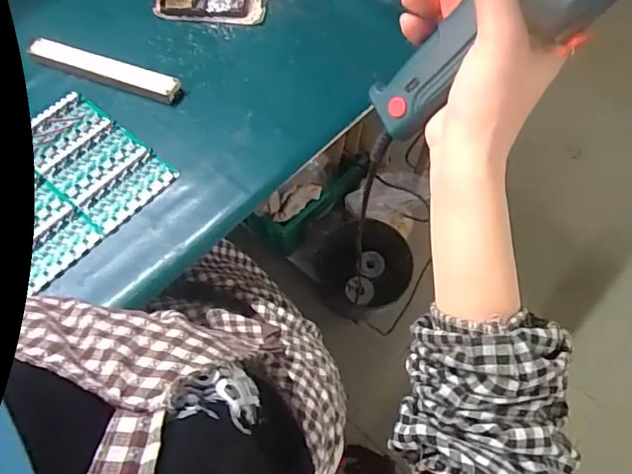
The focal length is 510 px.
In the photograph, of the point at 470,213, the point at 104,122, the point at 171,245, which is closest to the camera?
the point at 470,213

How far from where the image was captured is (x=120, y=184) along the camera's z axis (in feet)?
1.813

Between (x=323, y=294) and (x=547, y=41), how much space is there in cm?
97.1

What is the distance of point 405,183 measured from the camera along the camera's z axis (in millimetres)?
1197

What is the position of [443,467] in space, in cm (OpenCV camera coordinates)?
(7.4, 13.4, 29.9)

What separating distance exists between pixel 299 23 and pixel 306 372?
0.448m

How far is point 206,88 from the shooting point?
626mm

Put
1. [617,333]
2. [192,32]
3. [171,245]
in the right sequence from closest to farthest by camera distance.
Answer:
[171,245] → [192,32] → [617,333]

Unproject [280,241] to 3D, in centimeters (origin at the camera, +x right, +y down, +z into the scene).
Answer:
(-8.6, 1.2, 123.6)

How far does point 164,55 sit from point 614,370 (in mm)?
1151

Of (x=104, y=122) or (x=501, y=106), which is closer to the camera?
(x=501, y=106)

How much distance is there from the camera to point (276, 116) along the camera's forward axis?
0.601 metres

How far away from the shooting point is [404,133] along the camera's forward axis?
32.6cm

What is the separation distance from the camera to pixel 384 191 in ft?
3.768

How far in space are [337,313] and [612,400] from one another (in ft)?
2.121

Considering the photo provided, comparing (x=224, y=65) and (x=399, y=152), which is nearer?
(x=224, y=65)

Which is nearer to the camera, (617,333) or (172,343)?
(172,343)

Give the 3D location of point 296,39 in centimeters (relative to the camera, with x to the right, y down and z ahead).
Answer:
(-2.5, -25.4, 66.3)

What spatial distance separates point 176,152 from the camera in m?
0.584

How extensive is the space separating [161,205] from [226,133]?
114 millimetres

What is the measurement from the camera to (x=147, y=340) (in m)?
0.295

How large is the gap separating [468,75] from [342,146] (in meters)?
0.939

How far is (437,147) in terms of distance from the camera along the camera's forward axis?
0.301 meters
